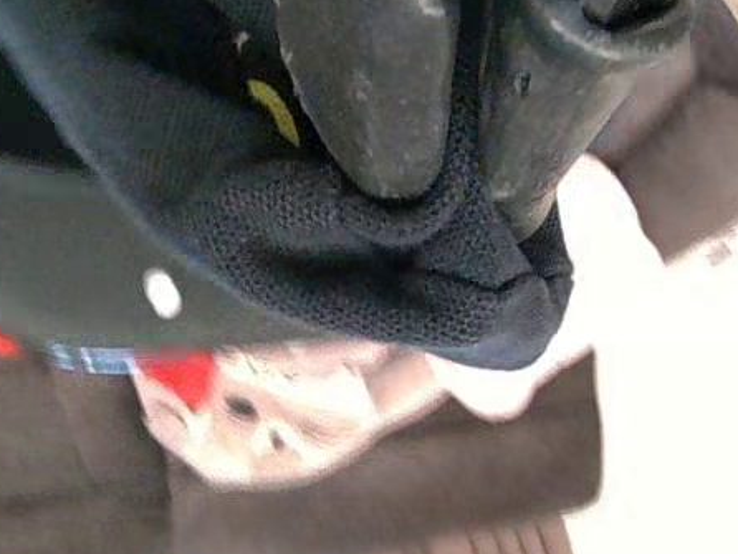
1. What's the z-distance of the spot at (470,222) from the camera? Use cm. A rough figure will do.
8 cm
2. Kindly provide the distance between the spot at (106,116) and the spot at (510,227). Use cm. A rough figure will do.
6 cm
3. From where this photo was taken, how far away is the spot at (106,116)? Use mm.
98 mm
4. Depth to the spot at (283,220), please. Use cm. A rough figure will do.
8 cm
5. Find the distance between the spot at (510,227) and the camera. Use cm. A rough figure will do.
8 cm
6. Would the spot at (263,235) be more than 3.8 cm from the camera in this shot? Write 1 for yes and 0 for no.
1
